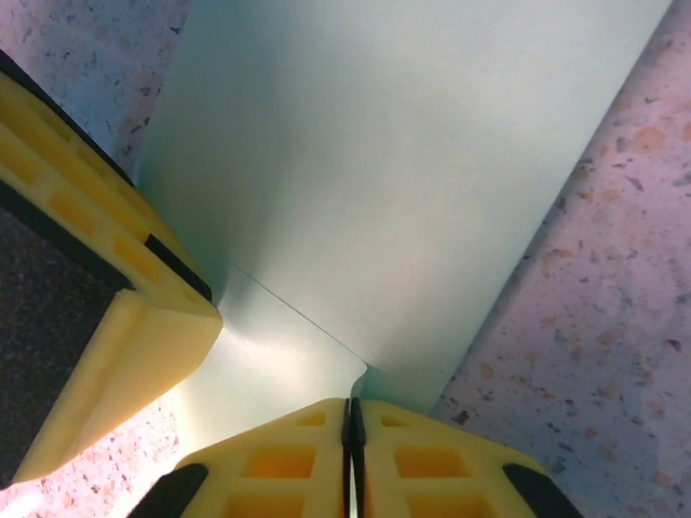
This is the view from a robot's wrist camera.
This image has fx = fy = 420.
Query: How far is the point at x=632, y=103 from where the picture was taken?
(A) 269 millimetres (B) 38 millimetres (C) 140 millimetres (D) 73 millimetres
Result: (D) 73 millimetres
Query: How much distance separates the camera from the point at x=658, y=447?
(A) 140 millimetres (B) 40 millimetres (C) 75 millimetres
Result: (C) 75 millimetres
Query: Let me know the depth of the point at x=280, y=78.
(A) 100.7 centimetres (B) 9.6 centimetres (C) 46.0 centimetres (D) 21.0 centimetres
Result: (B) 9.6 centimetres
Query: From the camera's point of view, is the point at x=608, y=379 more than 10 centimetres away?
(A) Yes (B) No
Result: (B) No
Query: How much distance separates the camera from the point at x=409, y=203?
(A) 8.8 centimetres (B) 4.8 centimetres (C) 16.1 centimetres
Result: (A) 8.8 centimetres
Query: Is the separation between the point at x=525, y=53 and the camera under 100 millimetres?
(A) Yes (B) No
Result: (A) Yes
